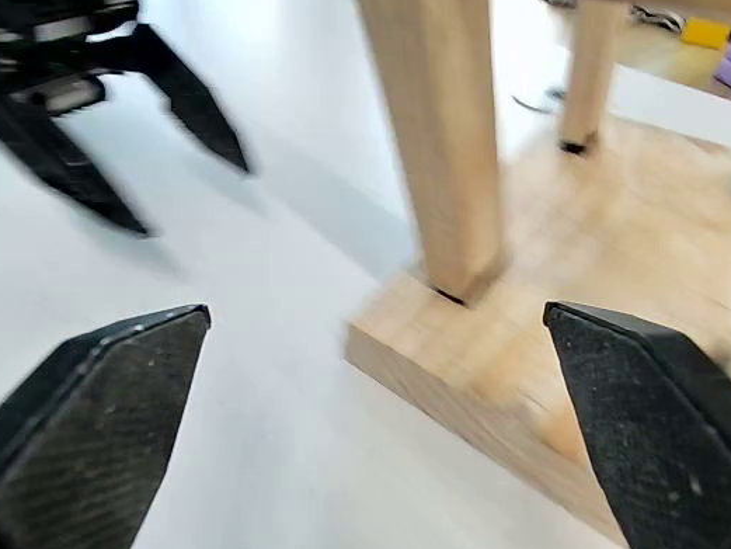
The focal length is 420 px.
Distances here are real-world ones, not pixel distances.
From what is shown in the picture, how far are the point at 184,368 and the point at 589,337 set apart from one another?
82mm

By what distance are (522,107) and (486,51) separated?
0.247 meters

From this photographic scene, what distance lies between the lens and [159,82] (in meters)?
0.225

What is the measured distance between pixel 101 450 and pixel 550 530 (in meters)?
0.119

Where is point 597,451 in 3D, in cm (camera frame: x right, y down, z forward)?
(4.3, 3.3, 7.7)

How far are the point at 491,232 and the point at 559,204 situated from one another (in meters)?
0.072

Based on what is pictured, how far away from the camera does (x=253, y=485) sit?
127mm

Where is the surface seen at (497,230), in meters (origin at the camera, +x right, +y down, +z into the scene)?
(0.050, -0.016, 0.163)

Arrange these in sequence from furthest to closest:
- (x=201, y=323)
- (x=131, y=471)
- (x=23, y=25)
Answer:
(x=23, y=25)
(x=201, y=323)
(x=131, y=471)

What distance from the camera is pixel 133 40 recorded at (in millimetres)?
219

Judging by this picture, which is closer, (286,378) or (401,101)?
(401,101)

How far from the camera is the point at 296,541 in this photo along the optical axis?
0.116m

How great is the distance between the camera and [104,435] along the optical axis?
0.205 feet

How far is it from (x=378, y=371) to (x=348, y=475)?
0.125ft

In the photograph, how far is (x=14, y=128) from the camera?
0.555 ft

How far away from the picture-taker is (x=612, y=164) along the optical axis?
0.768ft

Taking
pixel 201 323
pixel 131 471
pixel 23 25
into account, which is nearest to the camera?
pixel 131 471

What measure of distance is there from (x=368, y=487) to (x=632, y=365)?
3.53 inches

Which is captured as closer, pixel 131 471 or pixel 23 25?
pixel 131 471

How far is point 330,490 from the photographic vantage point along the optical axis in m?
0.127

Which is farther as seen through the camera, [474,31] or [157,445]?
[474,31]

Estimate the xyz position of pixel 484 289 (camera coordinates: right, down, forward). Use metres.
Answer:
(0.047, 0.006, 0.166)

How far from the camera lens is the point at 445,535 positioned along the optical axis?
0.118m
